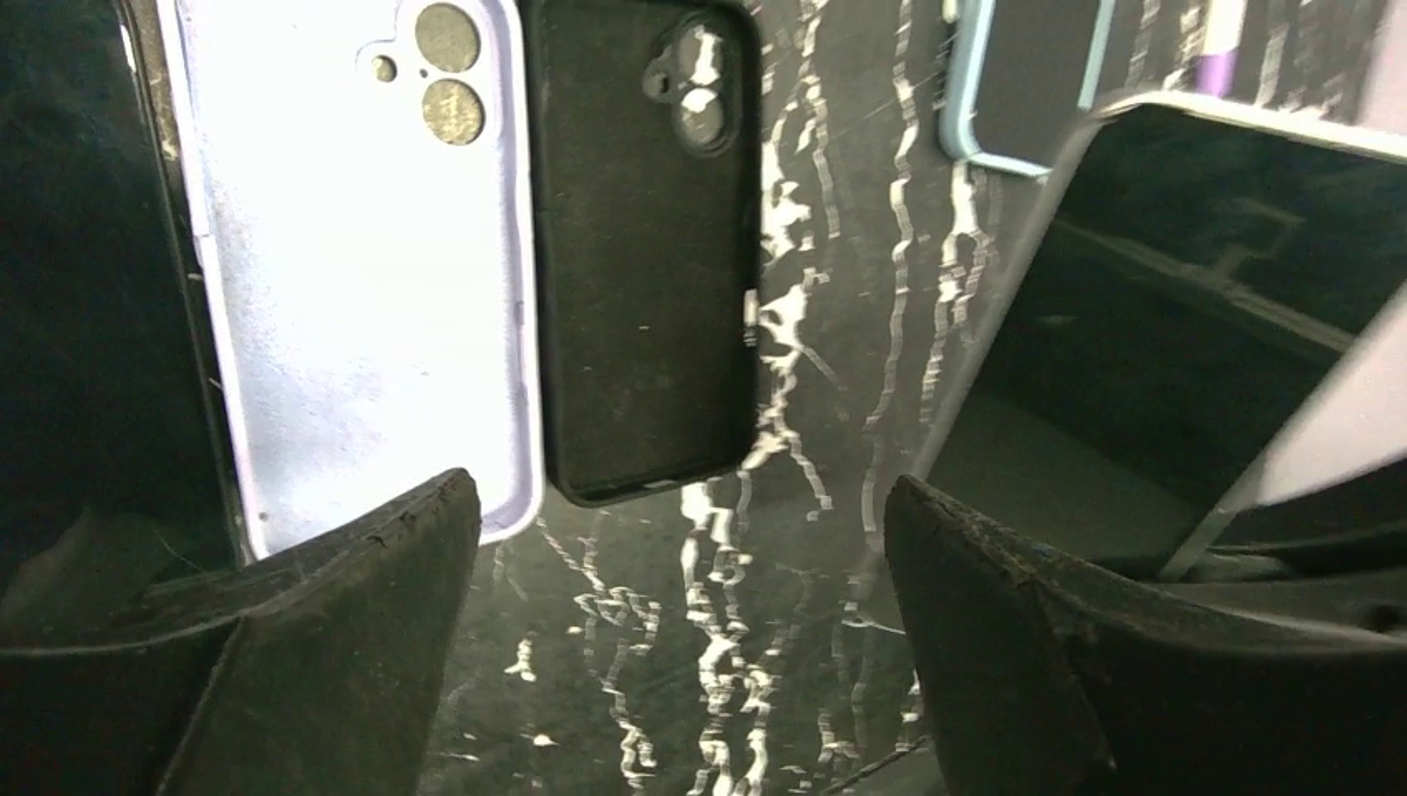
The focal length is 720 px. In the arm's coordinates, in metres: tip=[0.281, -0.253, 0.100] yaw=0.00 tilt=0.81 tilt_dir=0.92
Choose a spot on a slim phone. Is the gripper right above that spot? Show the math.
Slim phone: pixel (1208, 252)
Spot straight below the gripper: (543, 407)
Gap right in the image ≈ 0.075 m
Gap up in the image ≈ 0.049 m
Image right, in the arm's axes = (cos(yaw), sin(yaw)) = (cos(0.00), sin(0.00)) = (1.000, 0.000)
Image up, in the arm's axes = (-sin(yaw), cos(yaw)) = (0.000, 1.000)
Move = gap right * image right + gap up * image up = 0.075 * (1.000, 0.000) + 0.049 * (0.000, 1.000) = (0.075, 0.049) m
Target = tip + move = (0.281, -0.253) + (0.075, 0.049) = (0.356, -0.204) m
Distance to move = sqrt(0.075^2 + 0.049^2) = 0.090 m
Lined up (within 0.02 m)? 0.090 >= 0.02, so no
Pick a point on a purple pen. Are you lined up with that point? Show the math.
Purple pen: pixel (1213, 73)
Spot straight below the gripper: (543, 407)
Gap right in the image ≈ 0.361 m
Gap up in the image ≈ 0.124 m
Image right, in the arm's axes = (cos(yaw), sin(yaw)) = (cos(0.00), sin(0.00)) = (1.000, 0.000)
Image up, in the arm's axes = (-sin(yaw), cos(yaw)) = (0.000, 1.000)
Move = gap right * image right + gap up * image up = 0.361 * (1.000, 0.000) + 0.124 * (0.000, 1.000) = (0.361, 0.124) m
Target = tip + move = (0.281, -0.253) + (0.361, 0.124) = (0.642, -0.129) m
Distance to move = sqrt(0.361^2 + 0.124^2) = 0.382 m
Lined up (within 0.02 m)? 0.382 >= 0.02, so no
